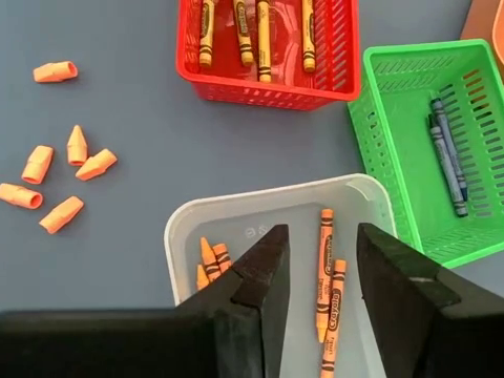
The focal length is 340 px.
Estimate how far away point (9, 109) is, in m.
0.213
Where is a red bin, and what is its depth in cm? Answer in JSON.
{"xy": [299, 90], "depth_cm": 20.7}
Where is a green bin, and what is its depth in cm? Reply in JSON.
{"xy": [414, 72], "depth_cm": 26.7}
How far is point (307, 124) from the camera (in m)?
0.267
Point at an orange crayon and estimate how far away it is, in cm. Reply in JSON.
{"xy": [339, 264], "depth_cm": 24.6}
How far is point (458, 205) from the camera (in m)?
0.282
